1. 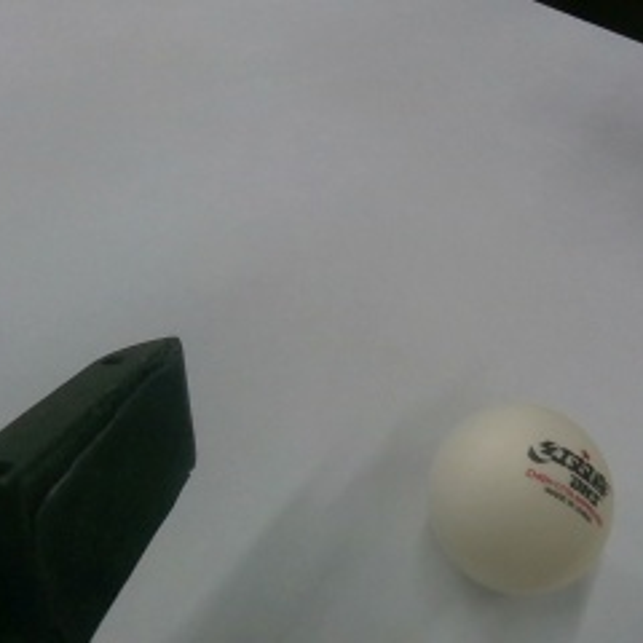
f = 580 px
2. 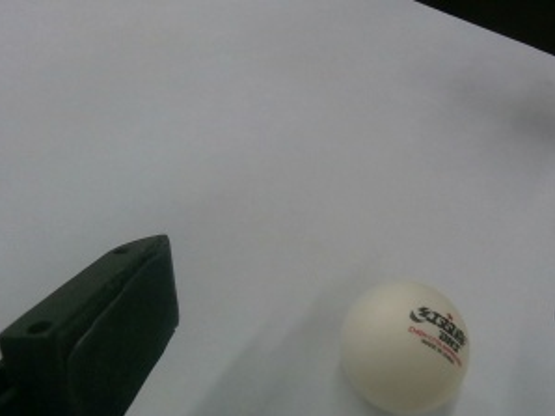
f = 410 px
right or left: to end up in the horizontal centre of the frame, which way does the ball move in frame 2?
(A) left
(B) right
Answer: (A)
